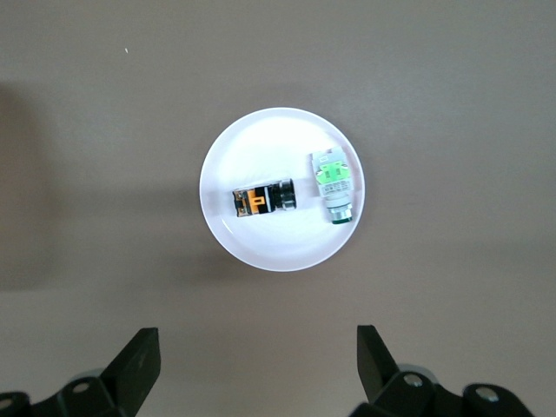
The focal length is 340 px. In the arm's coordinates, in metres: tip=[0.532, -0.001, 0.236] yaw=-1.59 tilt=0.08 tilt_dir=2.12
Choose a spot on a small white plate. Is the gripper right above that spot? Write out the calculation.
Small white plate: pixel (267, 147)
Where the gripper would land: (283, 228)
Error right in the picture ≈ -0.017 m
Error up in the picture ≈ 0.094 m
Picture right, in the arm's axes = (cos(yaw), sin(yaw)) = (cos(-1.59), sin(-1.59)) = (-0.019, -1.000)
Picture up, in the arm's axes = (-sin(yaw), cos(yaw)) = (1.000, -0.019)
Move = error right × picture right + error up × picture up = -0.017 × (-0.019, -1.000) + 0.094 × (1.000, -0.019) = (0.094, 0.015) m
New position = tip + move = (0.532, -0.001) + (0.094, 0.015) = (0.626, 0.014) m
Distance to move = √(0.094² + 0.015²) = 0.095 m
Lined up (within 0.02 m)? 0.095 ≥ 0.02, so no
